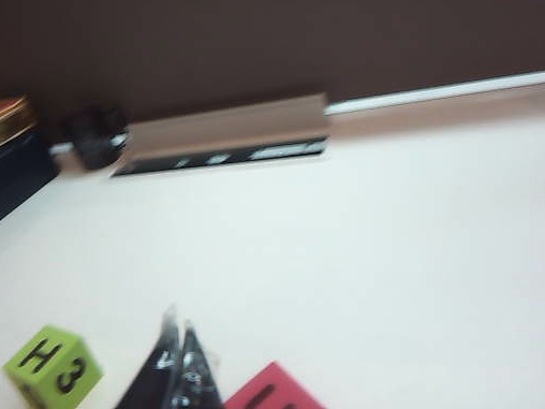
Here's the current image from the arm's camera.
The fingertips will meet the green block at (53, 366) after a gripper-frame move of 13.7 centimeters left, 28.0 centimeters down and 18.5 centimeters forward.
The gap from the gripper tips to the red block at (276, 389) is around 25.6 centimeters.
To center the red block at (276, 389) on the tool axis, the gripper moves 3.9 centimeters right and 21.7 centimeters down.
